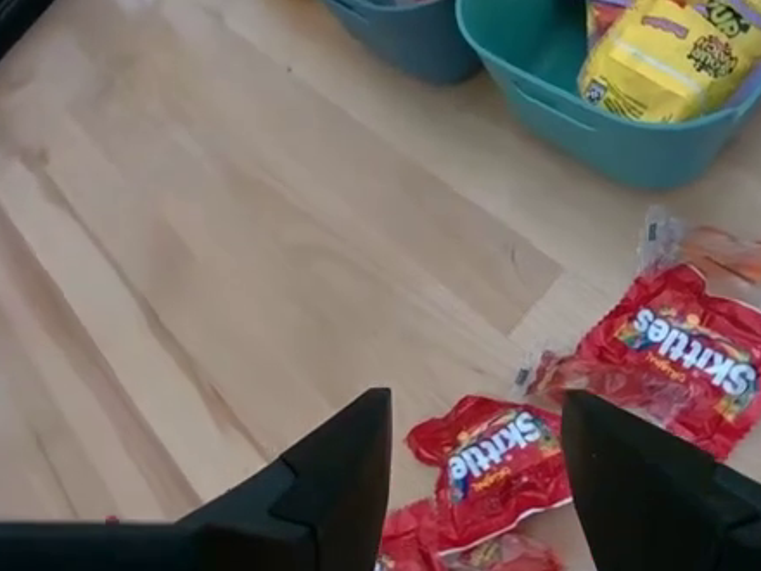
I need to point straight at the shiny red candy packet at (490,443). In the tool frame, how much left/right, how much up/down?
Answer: Move 2.0 cm right and 9.9 cm down.
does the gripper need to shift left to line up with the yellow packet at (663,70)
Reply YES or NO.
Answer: NO.
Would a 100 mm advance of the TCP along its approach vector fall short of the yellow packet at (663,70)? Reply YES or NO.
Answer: YES.
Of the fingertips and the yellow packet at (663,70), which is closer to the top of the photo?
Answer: The yellow packet at (663,70) is nearer the top of the photo than the fingertips.
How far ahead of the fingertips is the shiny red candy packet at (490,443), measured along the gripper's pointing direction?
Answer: It's 13.4 cm.
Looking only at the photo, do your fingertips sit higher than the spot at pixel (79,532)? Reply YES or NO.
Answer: YES.
